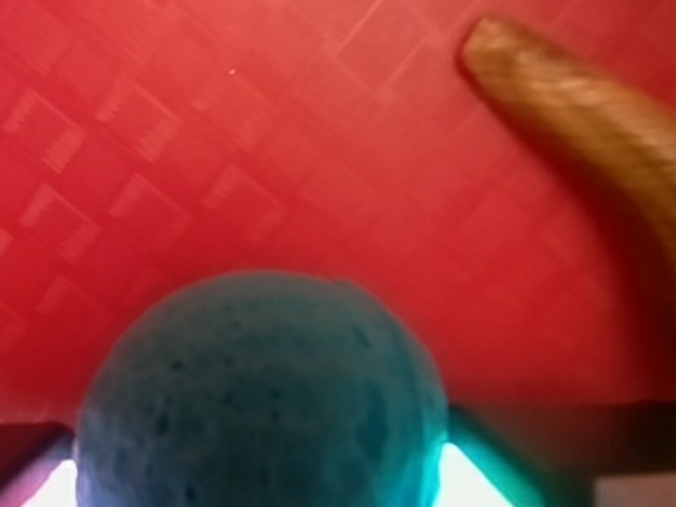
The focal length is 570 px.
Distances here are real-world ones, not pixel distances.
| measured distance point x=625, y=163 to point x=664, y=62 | 1.6 cm |
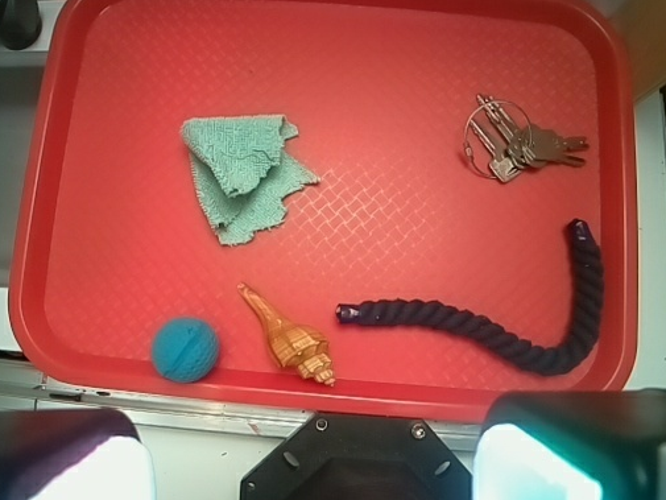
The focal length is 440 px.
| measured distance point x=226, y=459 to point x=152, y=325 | 10.6 cm |
